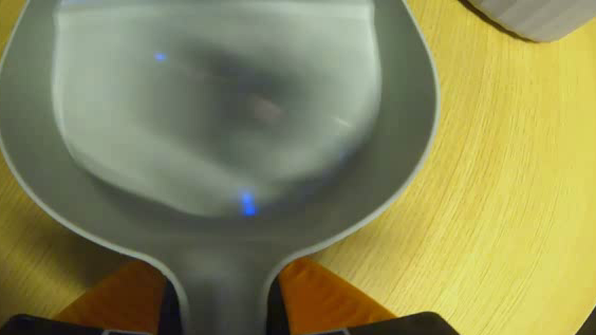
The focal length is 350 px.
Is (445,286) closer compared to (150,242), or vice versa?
(150,242)

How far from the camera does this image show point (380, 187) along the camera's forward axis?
137 mm

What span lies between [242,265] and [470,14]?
0.23 meters

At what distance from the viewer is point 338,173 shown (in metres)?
0.16

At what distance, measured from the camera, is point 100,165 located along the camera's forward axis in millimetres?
142

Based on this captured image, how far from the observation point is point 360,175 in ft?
0.50

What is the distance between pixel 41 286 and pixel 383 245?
0.18m

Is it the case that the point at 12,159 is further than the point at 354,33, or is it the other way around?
the point at 354,33

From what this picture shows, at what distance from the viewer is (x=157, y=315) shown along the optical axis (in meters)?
0.09

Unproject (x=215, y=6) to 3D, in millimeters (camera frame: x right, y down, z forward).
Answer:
(-40, -91, 148)

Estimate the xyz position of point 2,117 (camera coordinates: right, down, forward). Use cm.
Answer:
(-12.4, -1.7, 10.2)

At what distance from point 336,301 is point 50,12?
8.10 inches

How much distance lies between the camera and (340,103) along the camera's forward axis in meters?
0.17

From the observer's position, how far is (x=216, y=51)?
15.3 cm

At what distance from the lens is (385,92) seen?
0.17 m

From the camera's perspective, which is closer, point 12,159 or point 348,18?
point 12,159

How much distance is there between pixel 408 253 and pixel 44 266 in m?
0.19

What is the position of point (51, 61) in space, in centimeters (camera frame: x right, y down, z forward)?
(-12.7, -5.8, 13.3)

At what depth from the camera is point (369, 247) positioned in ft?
0.54

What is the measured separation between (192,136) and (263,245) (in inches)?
2.60

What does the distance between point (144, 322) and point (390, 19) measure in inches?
7.23
